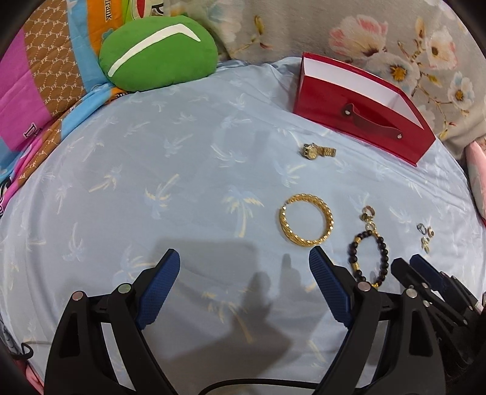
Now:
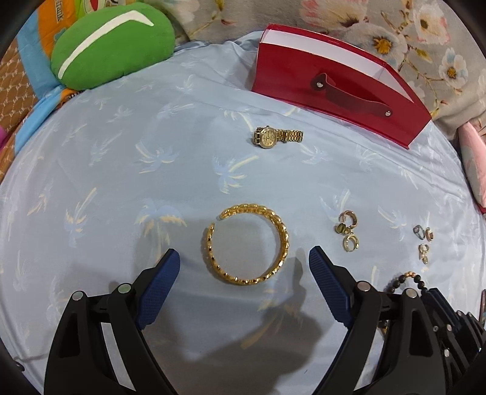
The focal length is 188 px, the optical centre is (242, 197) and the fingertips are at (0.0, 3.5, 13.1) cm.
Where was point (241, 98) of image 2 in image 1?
[288, 119]
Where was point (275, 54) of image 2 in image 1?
[314, 86]
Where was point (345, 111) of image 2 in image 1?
[366, 134]
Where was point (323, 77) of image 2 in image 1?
[351, 106]
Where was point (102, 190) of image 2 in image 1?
[184, 176]
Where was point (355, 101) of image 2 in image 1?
[373, 126]
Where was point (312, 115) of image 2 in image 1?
[340, 136]
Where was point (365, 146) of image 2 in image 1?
[380, 162]
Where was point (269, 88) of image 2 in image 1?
[308, 113]
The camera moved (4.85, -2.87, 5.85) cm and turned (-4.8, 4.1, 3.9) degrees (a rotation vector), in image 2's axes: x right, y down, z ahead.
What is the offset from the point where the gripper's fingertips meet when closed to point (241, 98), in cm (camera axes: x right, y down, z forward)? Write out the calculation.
In image 1: (288, 119)
Lens distortion: too large to triangulate
Depth ≈ 23.7 cm
Right of the camera ≈ -0.1 cm
Down from the camera ≈ -13.8 cm
From the fingertips = (right, down, depth) − fingertips = (-0.1, -13.8, 23.7) − (0.0, 3.5, 13.1) = (-0.1, -17.3, 10.6) cm
Between the fingers? no
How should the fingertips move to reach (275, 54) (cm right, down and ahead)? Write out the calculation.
In image 1: (314, 86)
Lens distortion: too large to triangulate
Depth ≈ 19.7 cm
Right of the camera ≈ 4.3 cm
Down from the camera ≈ -19.3 cm
From the fingertips = (right, down, depth) − fingertips = (4.3, -19.3, 19.7) − (0.0, 3.5, 13.1) = (4.3, -22.8, 6.6) cm
Between the fingers? no
